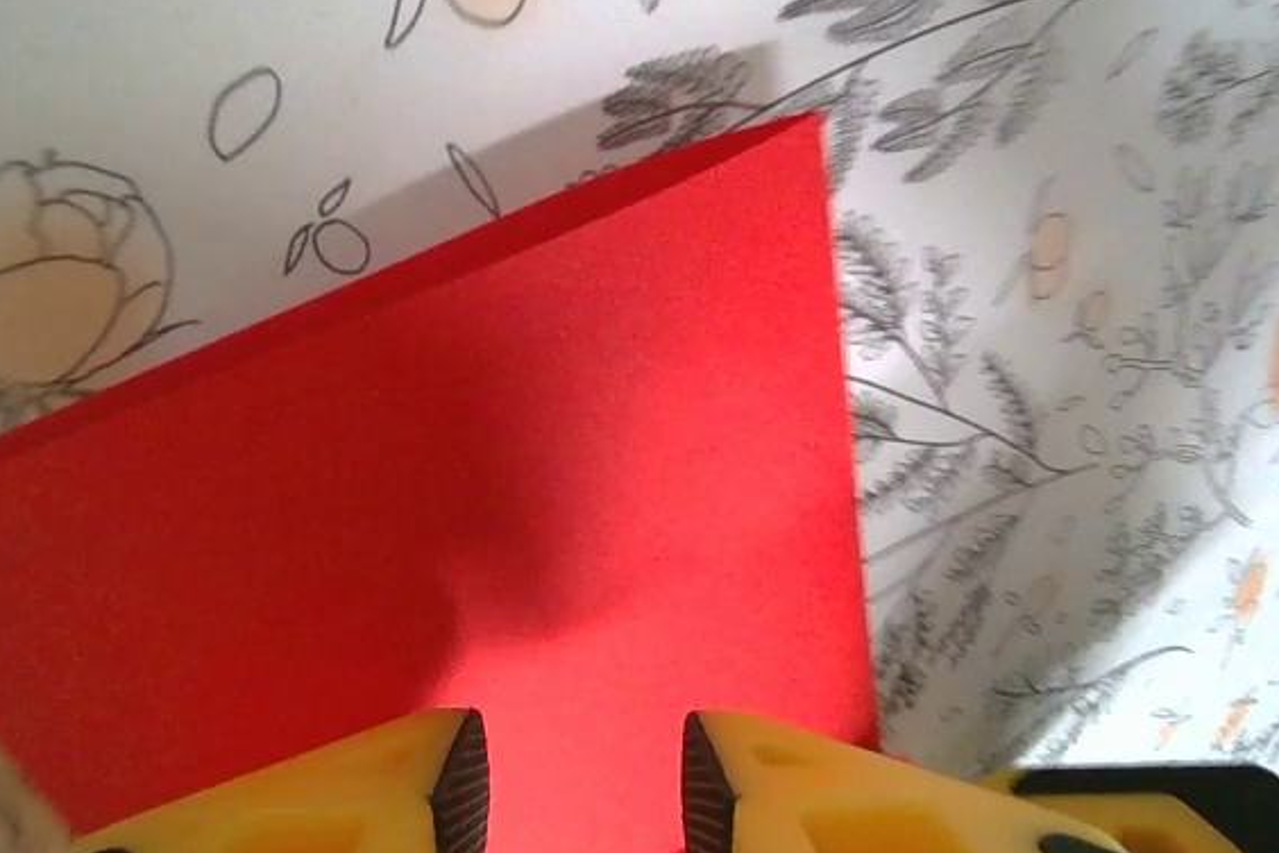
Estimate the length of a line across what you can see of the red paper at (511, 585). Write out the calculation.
Real size ≈ 10.0 cm
Edges: (43, 789), (846, 440)
Size in the image = √((846 − 43)² + (789 − 440)²) = 876 px
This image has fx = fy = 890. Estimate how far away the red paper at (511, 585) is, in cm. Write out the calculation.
Depth = focal length × real size / size in the image = 890 × 10.0 / 876 = 10.2 cm
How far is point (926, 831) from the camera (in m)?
0.068
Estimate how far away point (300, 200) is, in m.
0.079
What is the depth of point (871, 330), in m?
0.121
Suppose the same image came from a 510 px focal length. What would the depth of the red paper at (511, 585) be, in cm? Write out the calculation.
Depth = focal length × real size / size in the image = 510 × 10.0 / 876 = 5.8 cm
